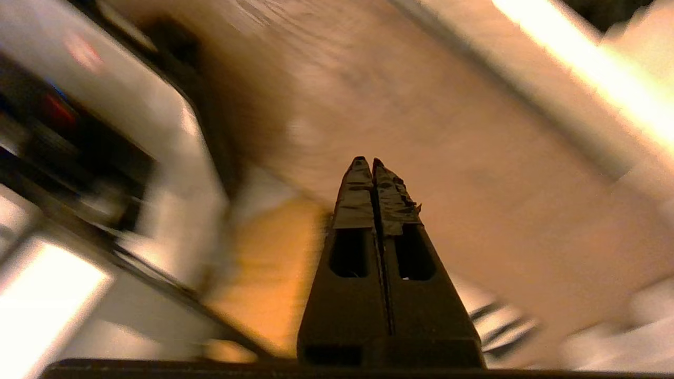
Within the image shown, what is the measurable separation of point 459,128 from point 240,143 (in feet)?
1.37

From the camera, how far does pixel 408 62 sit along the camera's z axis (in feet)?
1.91

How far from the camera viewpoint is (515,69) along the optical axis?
0.57 metres

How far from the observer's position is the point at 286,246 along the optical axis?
0.75 meters

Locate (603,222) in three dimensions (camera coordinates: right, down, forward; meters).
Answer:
(0.532, 0.063, 0.667)

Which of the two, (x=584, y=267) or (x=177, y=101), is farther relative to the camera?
(x=584, y=267)

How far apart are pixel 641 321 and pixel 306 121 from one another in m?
0.83

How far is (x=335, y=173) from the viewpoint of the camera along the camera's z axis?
2.213ft

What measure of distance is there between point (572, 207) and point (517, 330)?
0.32 metres

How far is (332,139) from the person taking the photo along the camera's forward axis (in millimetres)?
649

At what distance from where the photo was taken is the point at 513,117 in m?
0.60

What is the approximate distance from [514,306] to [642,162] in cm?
38.0

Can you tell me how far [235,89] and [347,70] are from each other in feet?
0.69

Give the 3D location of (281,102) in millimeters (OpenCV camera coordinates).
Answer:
(-102, -164, 629)

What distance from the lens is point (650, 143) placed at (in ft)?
1.97

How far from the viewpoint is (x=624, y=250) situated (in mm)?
686

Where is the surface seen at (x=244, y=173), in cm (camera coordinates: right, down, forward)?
(-18.8, -3.5, 69.2)

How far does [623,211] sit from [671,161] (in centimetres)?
11.5

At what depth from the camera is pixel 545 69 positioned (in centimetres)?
57.0

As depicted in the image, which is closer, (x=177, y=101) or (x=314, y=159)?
(x=177, y=101)
